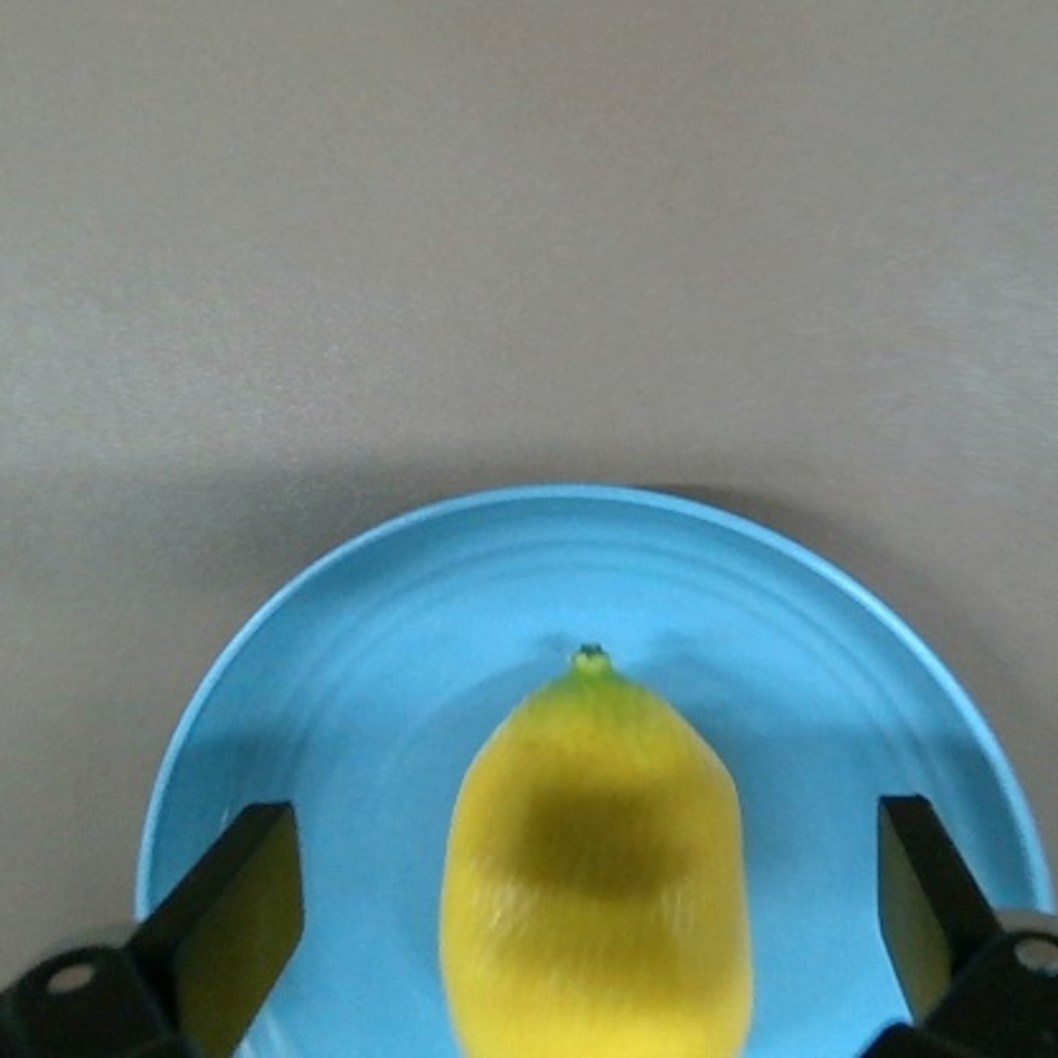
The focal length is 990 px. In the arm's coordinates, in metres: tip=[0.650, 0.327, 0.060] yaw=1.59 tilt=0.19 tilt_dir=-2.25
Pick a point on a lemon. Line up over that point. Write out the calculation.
Lemon: at (594, 937)
Where the gripper would land: (601, 791)
Offset right in the picture ~ 0.001 m
Offset up in the picture ~ -0.021 m
Picture right, in the arm's axes = (cos(yaw), sin(yaw)) = (cos(1.59), sin(1.59)) = (-0.019, 1.000)
Picture up, in the arm's axes = (-sin(yaw), cos(yaw)) = (-1.000, -0.019)
Move = offset right * picture right + offset up * picture up = 0.001 * (-0.019, 1.000) + (-0.021) * (-1.000, -0.019) = (0.021, 0.001) m
Target = tip + move = (0.650, 0.327) + (0.021, 0.001) = (0.671, 0.328) m
Distance to move = sqrt(0.021**2 + 0.001**2) = 0.021 m
Lined up to begin with (within 0.02 m)? 0.021 >= 0.02, so no
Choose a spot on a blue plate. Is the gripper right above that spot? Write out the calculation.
Blue plate: at (359, 691)
Where the gripper would land: (601, 791)
Offset right in the picture ~ -0.063 m
Offset up in the picture ~ 0.008 m
Picture right, in the arm's axes = (cos(yaw), sin(yaw)) = (cos(1.59), sin(1.59)) = (-0.019, 1.000)
Picture up, in the arm's axes = (-sin(yaw), cos(yaw)) = (-1.000, -0.019)
Move = offset right * picture right + offset up * picture up = -0.063 * (-0.019, 1.000) + 0.008 * (-1.000, -0.019) = (-0.007, -0.063) m
Target = tip + move = (0.650, 0.327) + (-0.007, -0.063) = (0.643, 0.264) m
Distance to move = sqrt((-0.007)**2 + (-0.063)**2) = 0.063 m
Lined up (within 0.02 m)? 0.063 >= 0.02, so no
